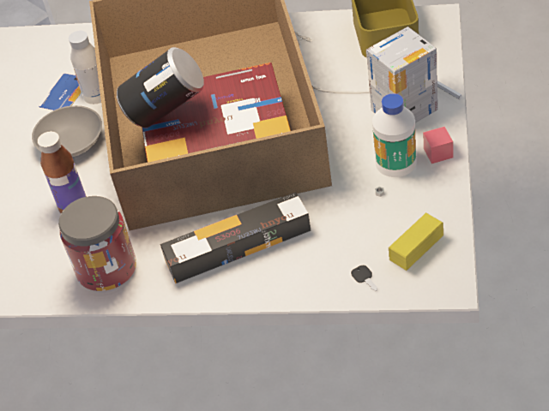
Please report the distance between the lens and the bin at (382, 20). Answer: Around 1.85 m.
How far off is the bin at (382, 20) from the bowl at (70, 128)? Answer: Around 0.54 m.
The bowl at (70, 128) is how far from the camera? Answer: Around 1.76 m.
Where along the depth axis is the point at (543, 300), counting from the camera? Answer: Around 2.17 m.
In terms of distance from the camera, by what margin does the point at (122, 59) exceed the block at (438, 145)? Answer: Around 0.27 m.
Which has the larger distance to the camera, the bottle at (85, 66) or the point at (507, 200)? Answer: The point at (507, 200).
